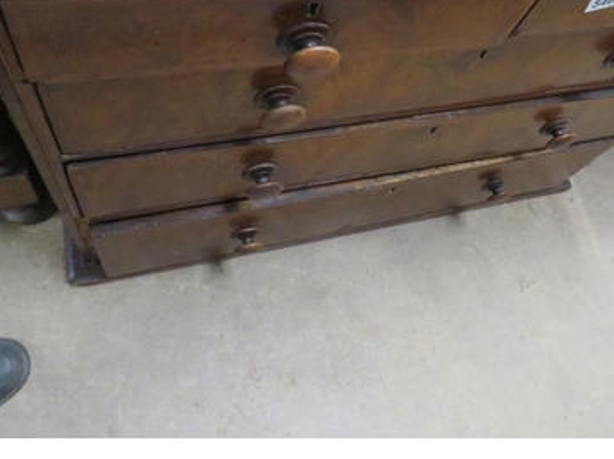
<question>Let me know the depth of the drawer front at 365,86.</question>
<answer>Roughly 110 centimetres from the viewpoint.</answer>
<question>Let me know the depth of the drawer handle at 308,50.</question>
<answer>Roughly 90 centimetres from the viewpoint.</answer>
<question>Let me know the depth of the spot at pixel 277,26.</question>
<answer>Roughly 90 centimetres from the viewpoint.</answer>
<question>Let me know the depth of the spot at pixel 272,274.</question>
<answer>Roughly 162 centimetres from the viewpoint.</answer>
